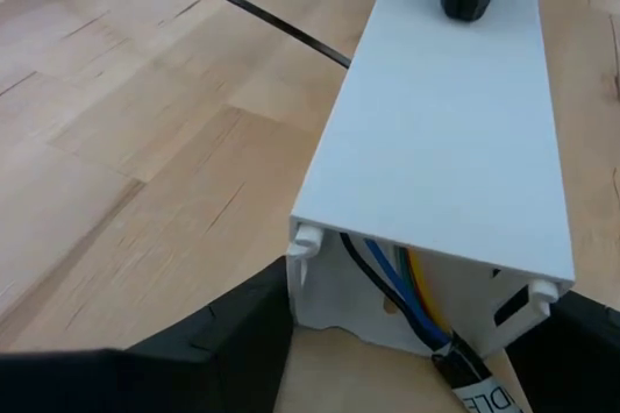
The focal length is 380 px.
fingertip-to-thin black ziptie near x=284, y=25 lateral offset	0.05 metres to the left
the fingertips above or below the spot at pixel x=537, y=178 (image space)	below
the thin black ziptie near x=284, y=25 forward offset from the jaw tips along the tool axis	0.10 metres
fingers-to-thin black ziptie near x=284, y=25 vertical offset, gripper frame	0.08 metres up
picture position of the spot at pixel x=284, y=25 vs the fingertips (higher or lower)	higher
